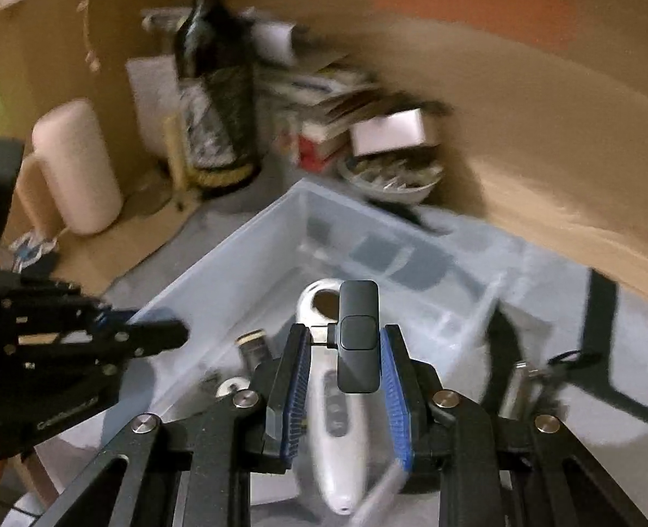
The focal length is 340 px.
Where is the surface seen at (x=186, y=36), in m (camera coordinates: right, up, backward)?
(-0.121, 0.192, -0.221)

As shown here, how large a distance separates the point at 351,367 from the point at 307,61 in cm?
32.6

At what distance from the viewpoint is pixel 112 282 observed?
0.29 meters

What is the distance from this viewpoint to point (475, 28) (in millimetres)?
245

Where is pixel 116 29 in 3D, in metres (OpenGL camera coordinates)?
(-0.259, 0.280, -0.274)

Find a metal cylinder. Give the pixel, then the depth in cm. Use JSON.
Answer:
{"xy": [519, 383], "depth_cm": 19.9}

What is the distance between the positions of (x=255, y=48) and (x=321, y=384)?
0.946 feet

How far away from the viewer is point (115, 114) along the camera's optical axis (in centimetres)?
33.7

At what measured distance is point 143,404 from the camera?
7.81 inches

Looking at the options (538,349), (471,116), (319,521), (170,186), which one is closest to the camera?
(319,521)

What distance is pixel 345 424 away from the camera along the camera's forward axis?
0.586ft

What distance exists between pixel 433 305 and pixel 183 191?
32.7cm

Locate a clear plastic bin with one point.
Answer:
(220, 269)

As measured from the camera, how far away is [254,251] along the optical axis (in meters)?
0.24

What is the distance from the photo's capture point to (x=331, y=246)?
10.88 inches

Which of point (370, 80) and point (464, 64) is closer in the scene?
point (464, 64)

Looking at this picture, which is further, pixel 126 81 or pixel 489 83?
pixel 126 81

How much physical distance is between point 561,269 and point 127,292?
0.43 m

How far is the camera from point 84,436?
6.96 inches
